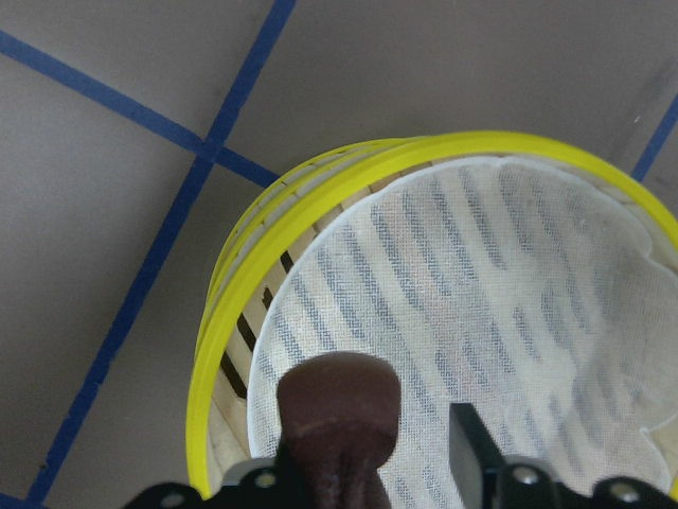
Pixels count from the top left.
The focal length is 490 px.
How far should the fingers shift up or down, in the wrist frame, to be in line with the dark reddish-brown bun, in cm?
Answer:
up by 3
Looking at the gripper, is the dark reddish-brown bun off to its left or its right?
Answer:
left
